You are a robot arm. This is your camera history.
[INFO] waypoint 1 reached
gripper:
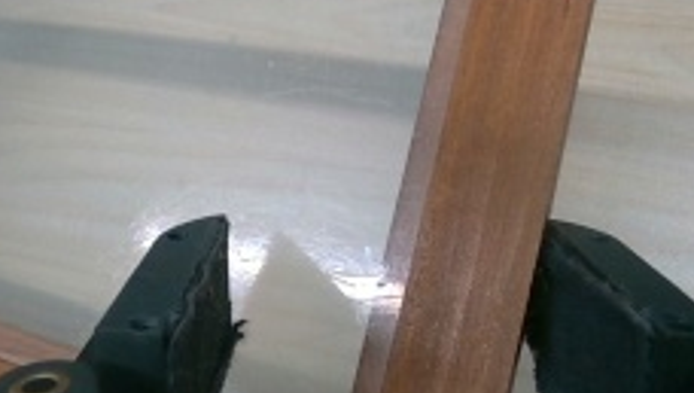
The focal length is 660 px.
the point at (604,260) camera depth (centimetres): 8.5
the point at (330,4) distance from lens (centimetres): 23.1
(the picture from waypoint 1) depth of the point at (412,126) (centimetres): 19.6
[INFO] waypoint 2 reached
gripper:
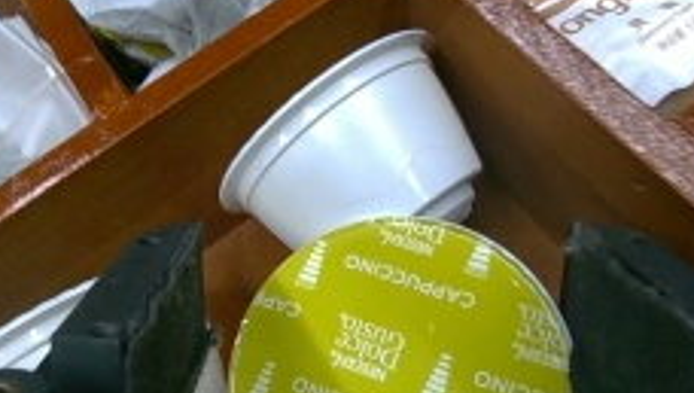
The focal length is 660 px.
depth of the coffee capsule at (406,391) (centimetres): 10.0
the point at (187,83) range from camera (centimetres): 11.9
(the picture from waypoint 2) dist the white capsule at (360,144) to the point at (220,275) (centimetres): 5.8
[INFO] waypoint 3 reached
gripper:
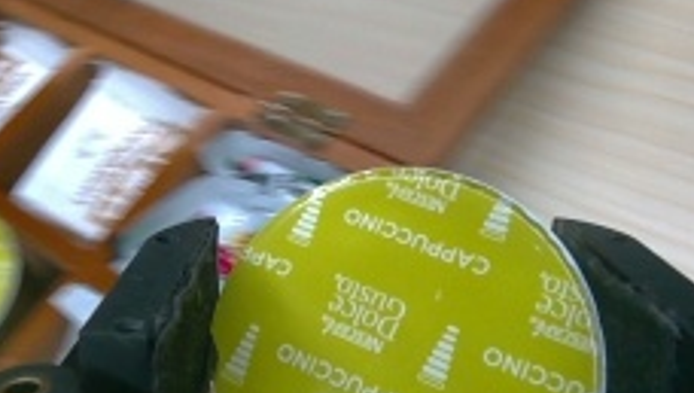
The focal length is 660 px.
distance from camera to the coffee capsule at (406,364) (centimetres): 8.1
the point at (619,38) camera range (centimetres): 25.0
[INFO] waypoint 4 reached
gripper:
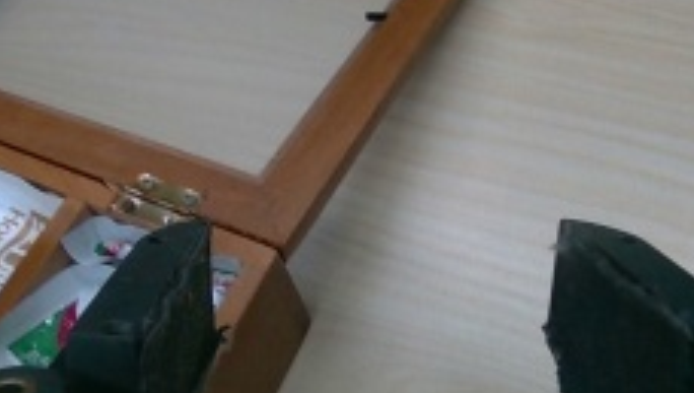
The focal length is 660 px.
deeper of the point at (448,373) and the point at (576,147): point at (576,147)
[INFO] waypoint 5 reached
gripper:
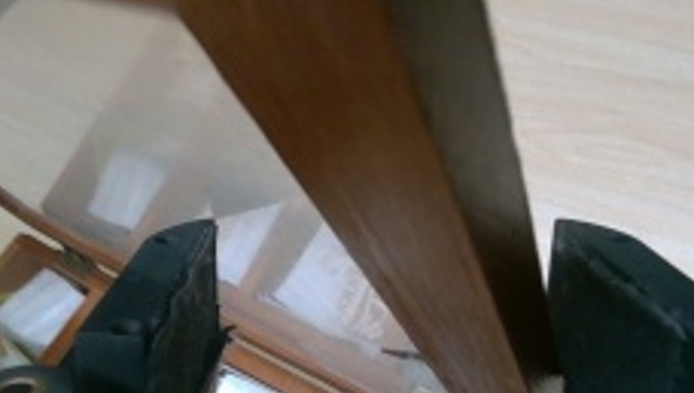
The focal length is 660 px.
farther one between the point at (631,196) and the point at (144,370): point at (631,196)
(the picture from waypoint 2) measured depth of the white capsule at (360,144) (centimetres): 11.4
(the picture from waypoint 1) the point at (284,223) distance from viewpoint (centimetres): 18.8
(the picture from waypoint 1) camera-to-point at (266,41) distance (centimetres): 22.8
